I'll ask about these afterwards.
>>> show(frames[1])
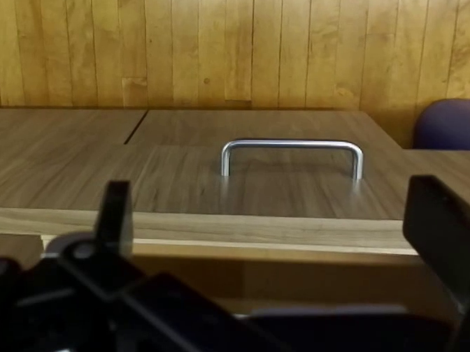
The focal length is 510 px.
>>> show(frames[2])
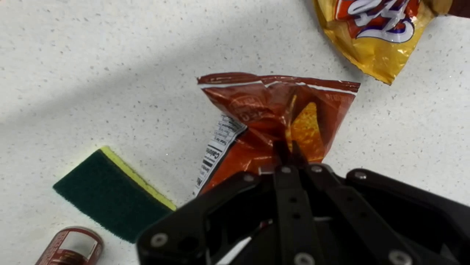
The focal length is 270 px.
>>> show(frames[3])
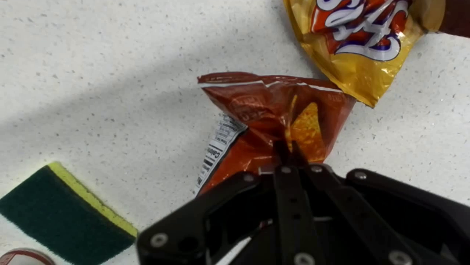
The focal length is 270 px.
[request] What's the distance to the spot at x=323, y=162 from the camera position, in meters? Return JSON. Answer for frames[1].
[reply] {"result_m": 0.480}
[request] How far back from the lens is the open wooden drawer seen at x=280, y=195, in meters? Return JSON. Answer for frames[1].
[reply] {"result_m": 0.409}
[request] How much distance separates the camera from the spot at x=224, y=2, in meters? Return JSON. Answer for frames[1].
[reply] {"result_m": 1.050}
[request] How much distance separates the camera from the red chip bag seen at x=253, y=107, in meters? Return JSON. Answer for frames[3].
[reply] {"result_m": 0.152}
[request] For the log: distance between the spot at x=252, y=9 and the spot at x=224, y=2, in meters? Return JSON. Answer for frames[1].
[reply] {"result_m": 0.060}
